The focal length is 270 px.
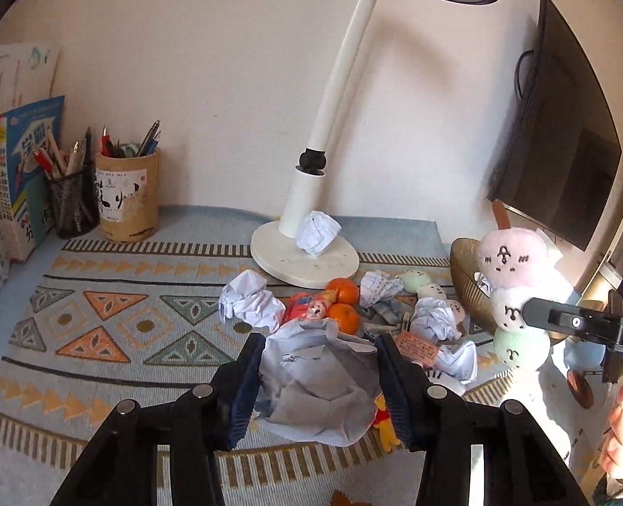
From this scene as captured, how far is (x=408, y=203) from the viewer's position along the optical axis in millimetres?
519

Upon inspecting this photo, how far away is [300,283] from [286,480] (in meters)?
0.223

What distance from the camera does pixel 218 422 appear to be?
66mm

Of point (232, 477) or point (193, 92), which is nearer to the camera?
point (232, 477)

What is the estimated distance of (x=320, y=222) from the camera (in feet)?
1.147

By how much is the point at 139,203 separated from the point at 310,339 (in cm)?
31.2

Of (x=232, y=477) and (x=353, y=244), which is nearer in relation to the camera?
(x=232, y=477)

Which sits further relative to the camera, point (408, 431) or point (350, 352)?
point (350, 352)

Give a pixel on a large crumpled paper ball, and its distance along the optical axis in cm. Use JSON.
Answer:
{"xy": [321, 385], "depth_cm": 10.1}

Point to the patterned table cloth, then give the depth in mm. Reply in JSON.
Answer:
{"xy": [114, 327], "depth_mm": 206}

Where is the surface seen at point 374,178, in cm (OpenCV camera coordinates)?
(11.3, -13.6, 47.1)

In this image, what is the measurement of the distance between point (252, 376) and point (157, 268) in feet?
0.865

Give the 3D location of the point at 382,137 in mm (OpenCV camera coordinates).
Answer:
(120, -201, 428)

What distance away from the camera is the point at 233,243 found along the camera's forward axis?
14.89 inches

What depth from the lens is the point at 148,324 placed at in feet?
0.734

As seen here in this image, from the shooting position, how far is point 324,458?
0.161 metres

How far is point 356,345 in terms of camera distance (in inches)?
4.27

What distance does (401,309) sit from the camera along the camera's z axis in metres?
0.324

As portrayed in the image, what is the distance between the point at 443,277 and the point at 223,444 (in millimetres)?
475
